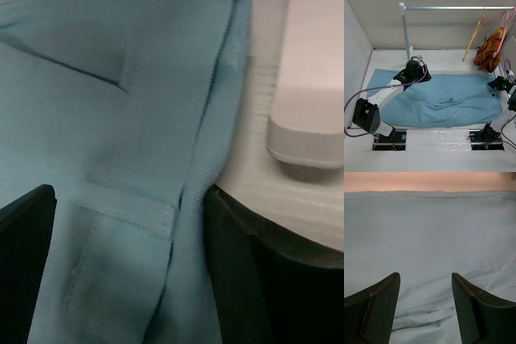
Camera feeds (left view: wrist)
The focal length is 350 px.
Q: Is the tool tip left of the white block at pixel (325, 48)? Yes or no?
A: yes
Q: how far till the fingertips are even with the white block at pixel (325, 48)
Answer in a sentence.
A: To be level with the white block at pixel (325, 48), the gripper must still advance 0.9 in.
